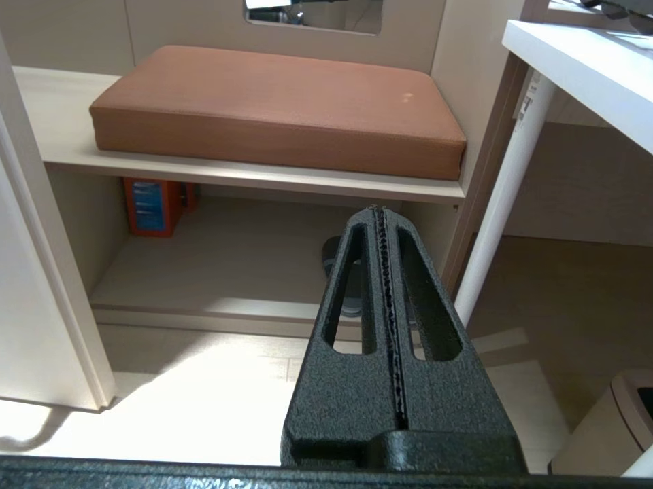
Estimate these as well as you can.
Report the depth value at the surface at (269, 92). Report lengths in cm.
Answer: 88.2 centimeters.
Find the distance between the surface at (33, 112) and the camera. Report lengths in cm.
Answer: 90.9 centimeters.
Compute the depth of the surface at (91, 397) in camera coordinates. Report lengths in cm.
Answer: 84.0 centimeters.
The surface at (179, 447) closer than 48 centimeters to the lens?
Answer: No.
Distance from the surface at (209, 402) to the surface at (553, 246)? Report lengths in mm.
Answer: 1181 millimeters.
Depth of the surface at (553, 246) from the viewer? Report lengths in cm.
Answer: 144.1 centimeters.
